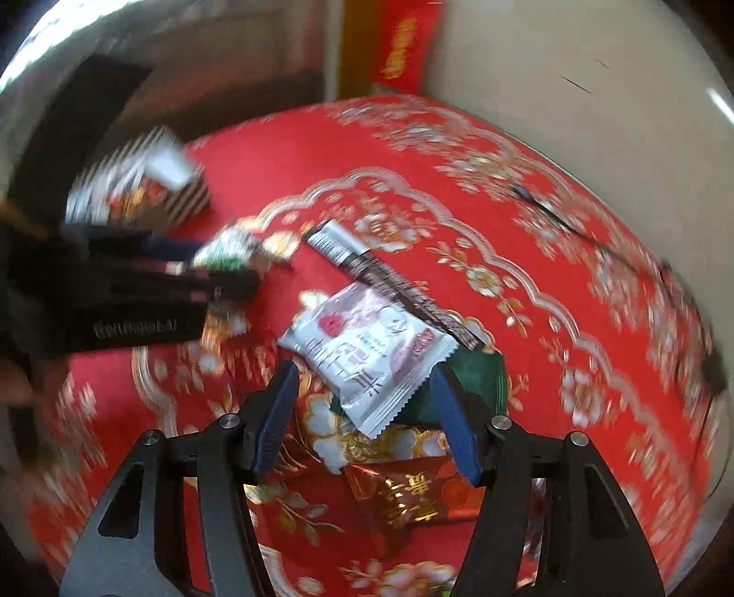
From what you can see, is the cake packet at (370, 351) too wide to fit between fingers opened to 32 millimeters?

Yes.

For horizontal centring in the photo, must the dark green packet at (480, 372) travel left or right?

Left.

